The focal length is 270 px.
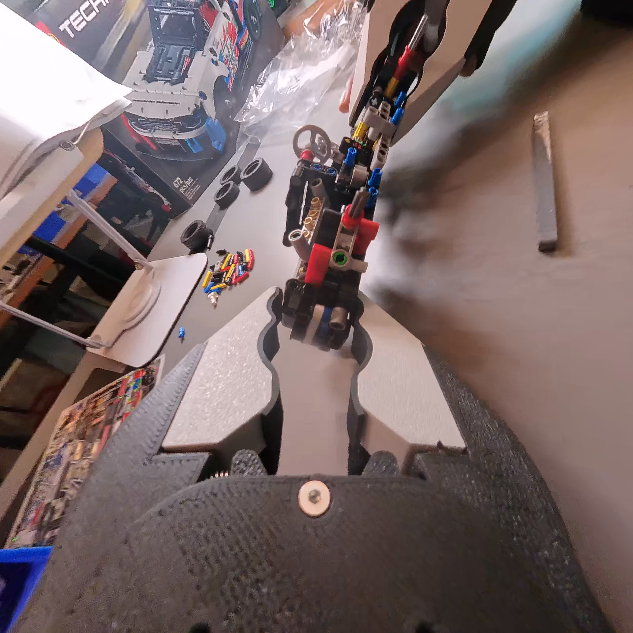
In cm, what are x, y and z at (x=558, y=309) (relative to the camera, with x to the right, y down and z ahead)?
(12.3, -0.4, 13.5)

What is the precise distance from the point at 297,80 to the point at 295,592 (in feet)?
1.938

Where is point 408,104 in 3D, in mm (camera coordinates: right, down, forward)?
(65, -150, 187)

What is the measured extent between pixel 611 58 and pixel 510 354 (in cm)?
23.5

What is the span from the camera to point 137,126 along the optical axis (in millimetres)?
415

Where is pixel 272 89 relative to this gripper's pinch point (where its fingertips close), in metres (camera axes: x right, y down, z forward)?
(-0.075, -0.372, 0.299)

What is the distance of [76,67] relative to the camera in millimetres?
324

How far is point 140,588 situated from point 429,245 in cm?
20.9

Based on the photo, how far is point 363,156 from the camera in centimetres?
16.9

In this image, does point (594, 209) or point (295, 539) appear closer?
point (295, 539)

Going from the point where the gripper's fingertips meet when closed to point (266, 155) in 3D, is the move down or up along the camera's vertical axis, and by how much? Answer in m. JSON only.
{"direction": "up", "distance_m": 0.248}

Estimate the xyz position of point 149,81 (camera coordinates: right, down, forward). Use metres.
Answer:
(-0.255, -0.360, 0.407)

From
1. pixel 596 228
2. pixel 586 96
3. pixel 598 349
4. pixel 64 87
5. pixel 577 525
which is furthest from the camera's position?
pixel 64 87

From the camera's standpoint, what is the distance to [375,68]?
0.632 feet

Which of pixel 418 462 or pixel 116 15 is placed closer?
pixel 418 462

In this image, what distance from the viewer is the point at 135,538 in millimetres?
45

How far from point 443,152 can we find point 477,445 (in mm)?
250

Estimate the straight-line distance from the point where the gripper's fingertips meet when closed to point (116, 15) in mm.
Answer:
530

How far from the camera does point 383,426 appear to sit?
0.067 m

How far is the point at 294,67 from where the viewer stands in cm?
45.6

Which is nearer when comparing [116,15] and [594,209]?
[594,209]

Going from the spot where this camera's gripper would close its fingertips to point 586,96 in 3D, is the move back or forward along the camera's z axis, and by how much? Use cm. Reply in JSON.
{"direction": "forward", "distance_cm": 3.2}

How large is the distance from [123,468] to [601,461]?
16.2 centimetres

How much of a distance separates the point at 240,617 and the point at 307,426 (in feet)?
0.456

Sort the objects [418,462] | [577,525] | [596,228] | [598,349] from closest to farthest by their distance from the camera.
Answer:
[418,462]
[577,525]
[598,349]
[596,228]

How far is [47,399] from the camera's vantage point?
5.032 ft

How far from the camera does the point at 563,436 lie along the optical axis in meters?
0.112
